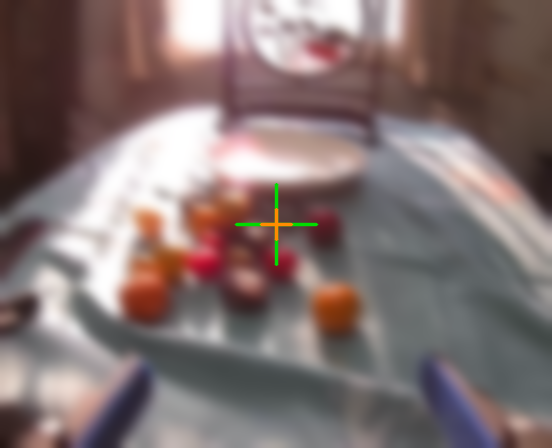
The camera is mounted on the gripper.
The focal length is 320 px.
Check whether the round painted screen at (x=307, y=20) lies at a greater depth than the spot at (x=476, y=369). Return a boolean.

True

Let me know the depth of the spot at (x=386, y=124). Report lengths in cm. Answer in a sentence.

Relative to the camera, the spot at (x=386, y=124) sits at a depth of 79.8 centimetres.

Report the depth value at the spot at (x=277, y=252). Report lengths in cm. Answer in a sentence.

The camera is separated from the spot at (x=277, y=252) by 29.7 centimetres.

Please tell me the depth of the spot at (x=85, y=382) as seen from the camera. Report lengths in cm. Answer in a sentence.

The picture puts the spot at (x=85, y=382) at a depth of 17.8 centimetres.

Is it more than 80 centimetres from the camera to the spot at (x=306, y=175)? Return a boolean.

False

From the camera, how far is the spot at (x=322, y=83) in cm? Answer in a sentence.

The z-distance from the camera to the spot at (x=322, y=83) is 124.4 centimetres.

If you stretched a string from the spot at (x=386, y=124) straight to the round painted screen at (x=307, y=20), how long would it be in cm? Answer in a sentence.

distance from the spot at (x=386, y=124) to the round painted screen at (x=307, y=20) is roughly 34.7 centimetres

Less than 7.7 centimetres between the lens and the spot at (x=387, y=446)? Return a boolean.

False

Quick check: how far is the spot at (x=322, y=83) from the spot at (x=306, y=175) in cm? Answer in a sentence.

The real-world distance between the spot at (x=322, y=83) and the spot at (x=306, y=175) is approximately 92.5 centimetres.

